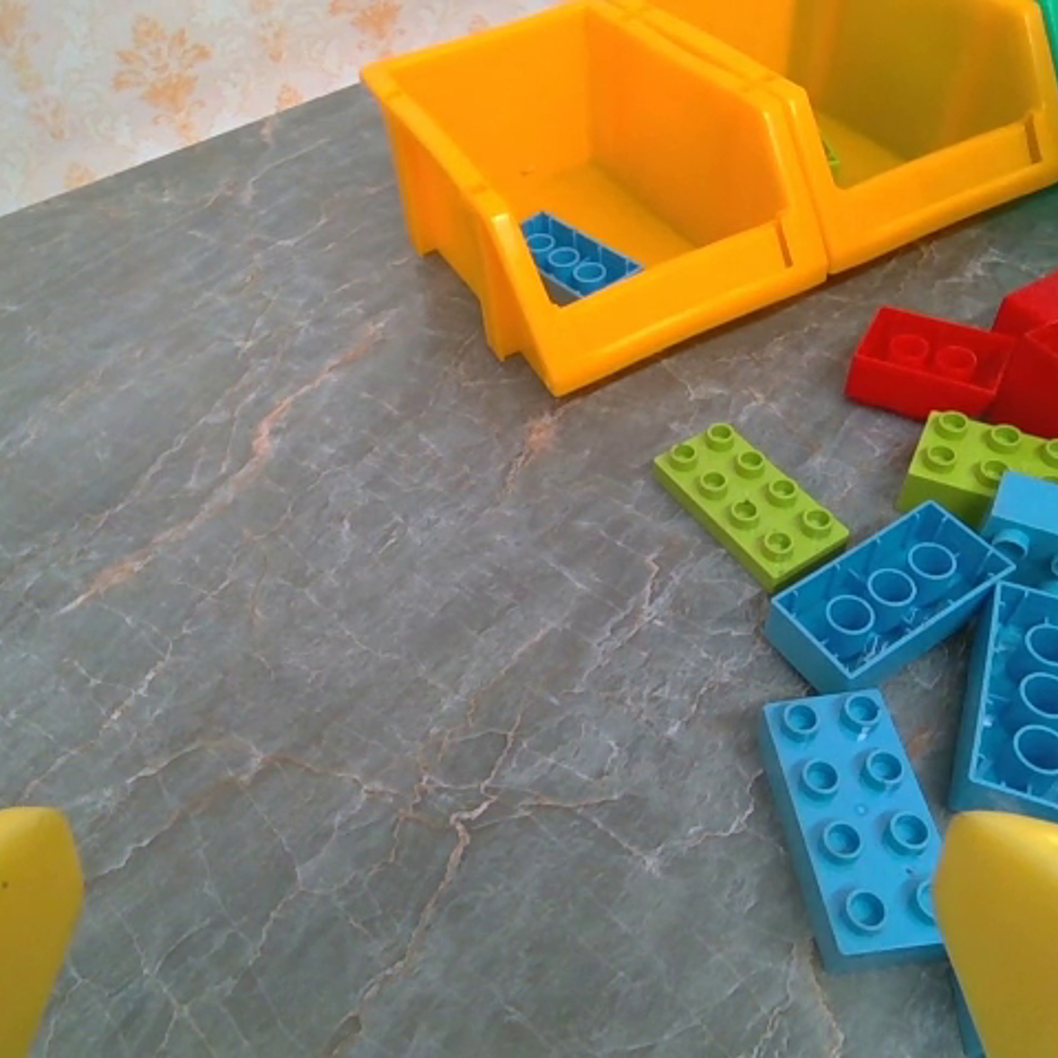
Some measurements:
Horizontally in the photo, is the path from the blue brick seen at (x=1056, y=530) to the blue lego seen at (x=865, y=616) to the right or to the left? left
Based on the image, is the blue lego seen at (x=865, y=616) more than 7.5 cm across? No.
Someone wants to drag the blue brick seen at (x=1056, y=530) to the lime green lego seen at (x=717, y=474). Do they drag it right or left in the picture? left
